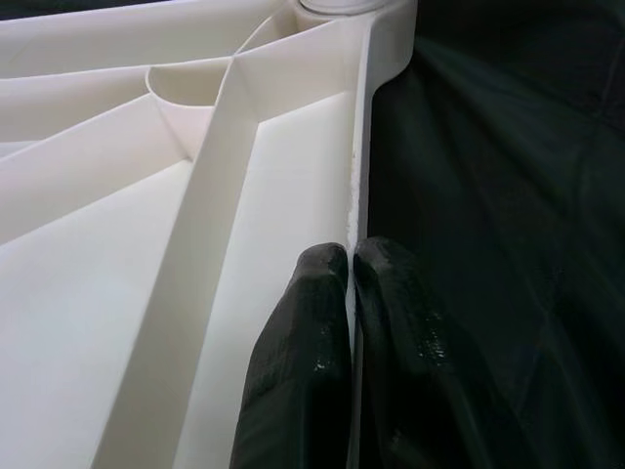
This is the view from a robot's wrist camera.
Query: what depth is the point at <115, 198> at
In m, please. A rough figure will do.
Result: 0.22 m
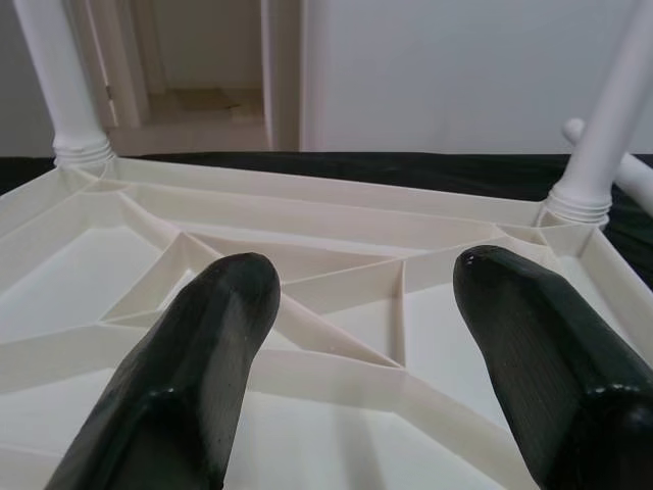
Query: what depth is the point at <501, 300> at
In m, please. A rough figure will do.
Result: 0.08 m
